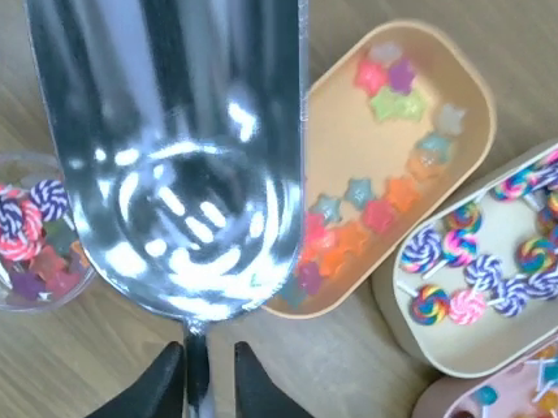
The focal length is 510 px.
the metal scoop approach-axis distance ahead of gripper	0.04 meters
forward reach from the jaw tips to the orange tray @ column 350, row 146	0.20 meters
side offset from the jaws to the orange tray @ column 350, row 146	0.09 meters right
